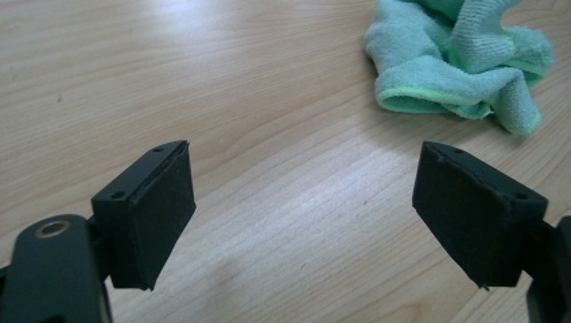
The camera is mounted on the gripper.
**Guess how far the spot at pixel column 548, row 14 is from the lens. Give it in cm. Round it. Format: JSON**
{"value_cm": 28}

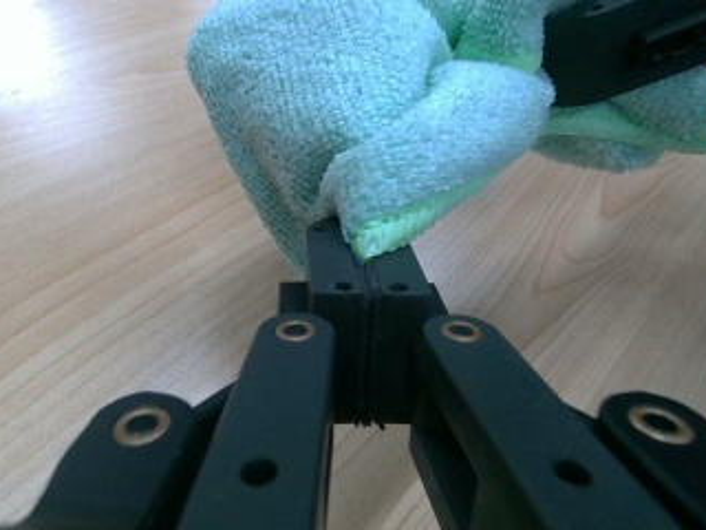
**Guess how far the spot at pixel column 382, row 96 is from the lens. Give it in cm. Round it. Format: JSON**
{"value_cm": 10}

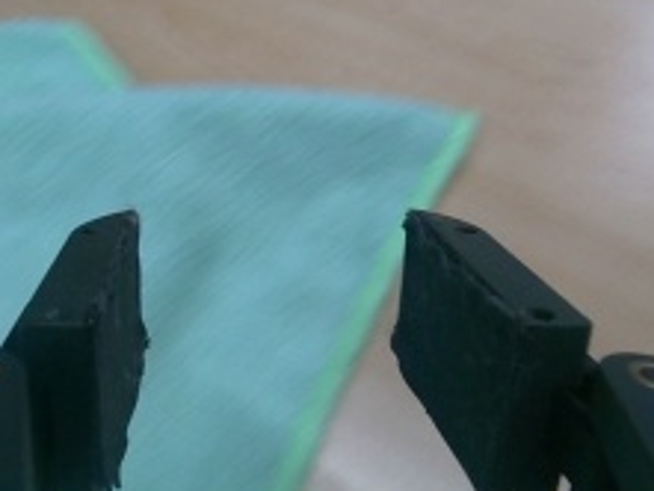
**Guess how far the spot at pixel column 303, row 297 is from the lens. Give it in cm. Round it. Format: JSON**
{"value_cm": 19}

